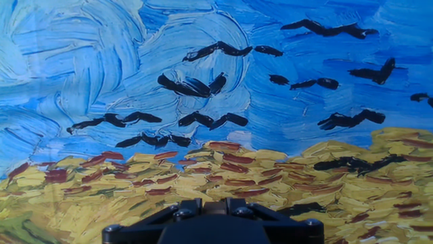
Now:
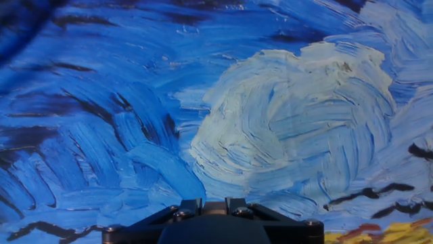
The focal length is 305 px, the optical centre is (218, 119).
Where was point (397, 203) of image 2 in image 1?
[144, 134]
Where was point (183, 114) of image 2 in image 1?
out of view
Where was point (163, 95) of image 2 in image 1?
out of view
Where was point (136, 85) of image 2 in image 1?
out of view
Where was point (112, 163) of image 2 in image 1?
out of view
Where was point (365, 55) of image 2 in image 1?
out of view
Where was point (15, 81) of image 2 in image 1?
out of view
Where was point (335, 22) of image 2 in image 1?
out of view
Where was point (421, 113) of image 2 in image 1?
[171, 43]
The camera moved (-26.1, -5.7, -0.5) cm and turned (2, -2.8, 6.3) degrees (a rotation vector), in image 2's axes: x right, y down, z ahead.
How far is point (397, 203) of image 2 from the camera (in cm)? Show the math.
In image 1: (144, 134)
Lens distortion: small
Corrected for the turn = (144, 134) rotated by (-2, 2.8, -6.3) degrees = (162, 152)
Disparity in x = 162 - 397 = -235 px
Pixels from centre = 162 - 218 = -56 px
Depth = (focal length × move right - pixels from centre × move ahead) / disparity = (305 × (-26.1) - (-56) × (-0.5)) / (-235) = (-7960.5 - 28) / (-235) = -7988.5 / (-235) = 34.0 cm
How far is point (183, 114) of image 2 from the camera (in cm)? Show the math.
In image 1: out of view, so can't triangulate
Depth ≈ 33.4 cm
